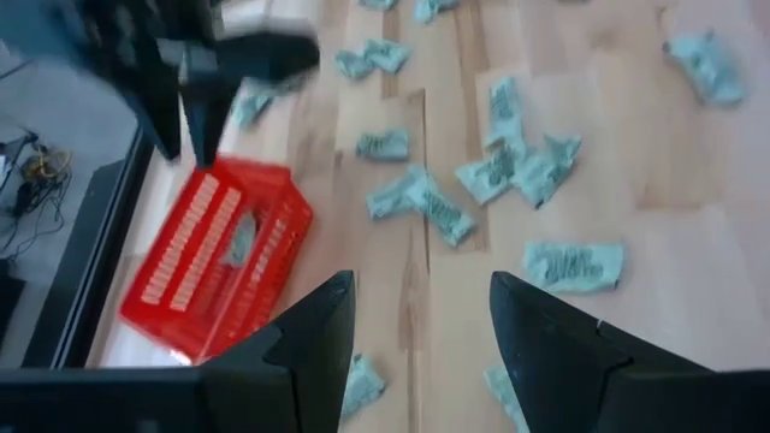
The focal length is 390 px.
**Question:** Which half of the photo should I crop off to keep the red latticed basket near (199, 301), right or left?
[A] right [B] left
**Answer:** A

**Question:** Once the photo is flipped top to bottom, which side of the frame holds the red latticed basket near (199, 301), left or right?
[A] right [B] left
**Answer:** B

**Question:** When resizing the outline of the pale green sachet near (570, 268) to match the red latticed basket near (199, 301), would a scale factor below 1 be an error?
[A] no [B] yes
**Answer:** B

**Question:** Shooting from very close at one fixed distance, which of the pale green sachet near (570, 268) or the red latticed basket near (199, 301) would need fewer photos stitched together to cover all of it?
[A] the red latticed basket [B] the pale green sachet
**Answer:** B

